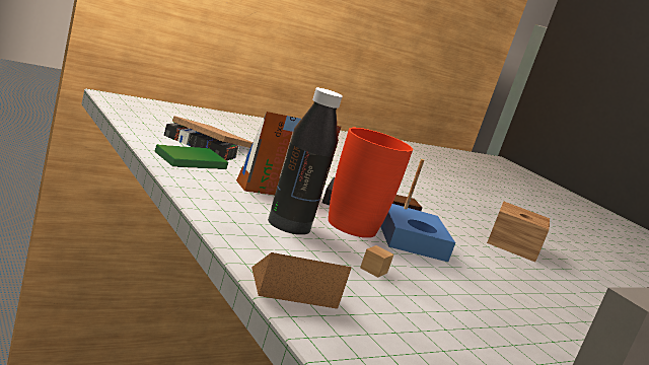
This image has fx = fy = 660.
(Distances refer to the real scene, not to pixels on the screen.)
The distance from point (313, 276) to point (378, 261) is 0.128 metres.
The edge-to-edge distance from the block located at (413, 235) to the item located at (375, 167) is 0.006 metres.
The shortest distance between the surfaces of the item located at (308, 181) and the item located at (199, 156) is 0.144 metres.
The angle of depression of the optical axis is 16°.
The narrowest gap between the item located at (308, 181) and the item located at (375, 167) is 0.030 metres.
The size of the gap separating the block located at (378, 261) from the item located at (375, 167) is 0.071 metres.
